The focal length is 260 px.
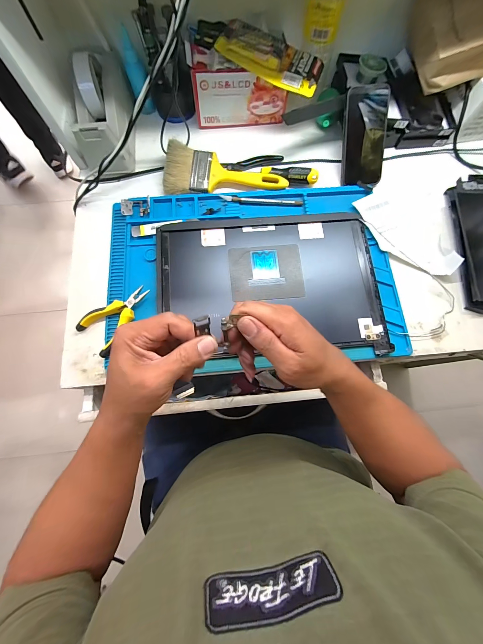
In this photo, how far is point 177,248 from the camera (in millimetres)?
436

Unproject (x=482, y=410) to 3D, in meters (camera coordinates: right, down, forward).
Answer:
(1.009, 0.371, 1.074)

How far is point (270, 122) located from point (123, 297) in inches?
18.15

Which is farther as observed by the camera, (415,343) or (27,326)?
(27,326)

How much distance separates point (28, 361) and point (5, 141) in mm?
1005

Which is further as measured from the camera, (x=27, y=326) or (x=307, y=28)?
(x=27, y=326)

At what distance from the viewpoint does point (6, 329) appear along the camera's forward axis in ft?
4.055

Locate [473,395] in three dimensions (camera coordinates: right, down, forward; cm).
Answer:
(100.6, 32.0, 111.1)

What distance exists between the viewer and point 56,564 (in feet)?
0.871

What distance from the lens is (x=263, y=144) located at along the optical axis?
511mm

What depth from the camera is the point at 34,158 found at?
4.084 feet

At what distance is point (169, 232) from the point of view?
441 millimetres

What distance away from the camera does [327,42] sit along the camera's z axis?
438mm

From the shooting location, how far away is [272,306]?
26.3cm

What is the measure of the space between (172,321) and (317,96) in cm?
57.2

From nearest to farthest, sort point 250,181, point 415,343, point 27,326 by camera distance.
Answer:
point 415,343 < point 250,181 < point 27,326

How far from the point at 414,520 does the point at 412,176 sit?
614 millimetres

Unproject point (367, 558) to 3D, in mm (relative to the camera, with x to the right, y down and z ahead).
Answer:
(97, 181, 196)

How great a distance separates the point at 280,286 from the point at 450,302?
28.7 cm

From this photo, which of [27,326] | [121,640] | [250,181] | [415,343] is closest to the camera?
[121,640]

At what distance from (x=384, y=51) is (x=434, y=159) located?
23.0 centimetres

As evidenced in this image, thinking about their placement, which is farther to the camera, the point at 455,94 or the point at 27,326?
the point at 27,326

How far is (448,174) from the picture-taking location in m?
0.504
